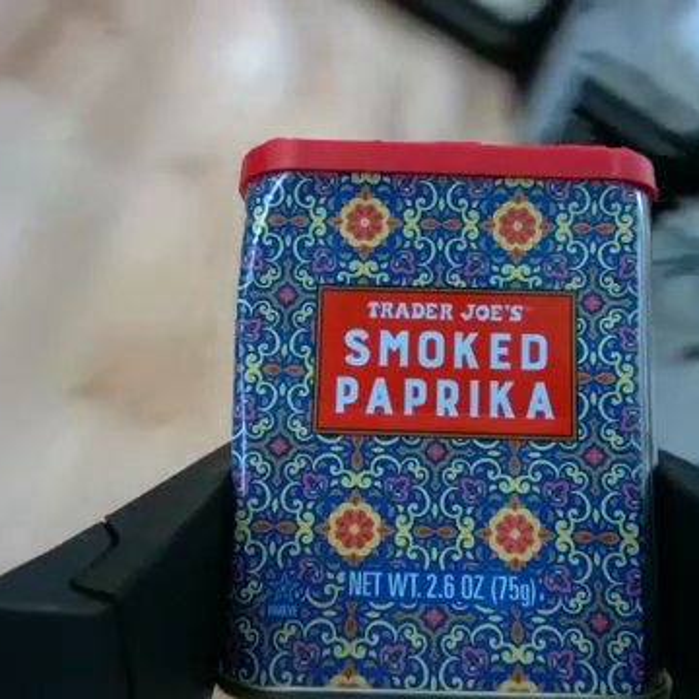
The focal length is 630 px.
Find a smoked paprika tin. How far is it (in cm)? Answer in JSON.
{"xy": [439, 571], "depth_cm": 8.2}
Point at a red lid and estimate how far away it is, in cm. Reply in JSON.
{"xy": [284, 154], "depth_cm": 9.1}
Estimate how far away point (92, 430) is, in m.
0.236
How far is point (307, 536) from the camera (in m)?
0.083
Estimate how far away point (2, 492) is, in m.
0.212
